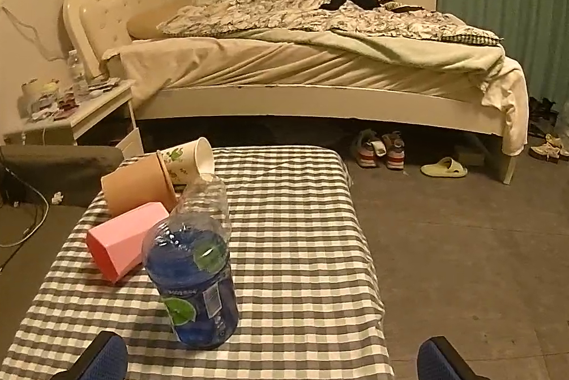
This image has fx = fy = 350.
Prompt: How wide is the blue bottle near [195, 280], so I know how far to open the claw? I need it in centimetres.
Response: 6.2 centimetres

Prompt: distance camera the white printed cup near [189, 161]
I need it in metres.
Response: 0.481 metres

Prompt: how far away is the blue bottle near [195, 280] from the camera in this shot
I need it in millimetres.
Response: 262 millimetres

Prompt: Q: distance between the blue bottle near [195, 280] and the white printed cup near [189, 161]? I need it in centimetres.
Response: 26.6 centimetres

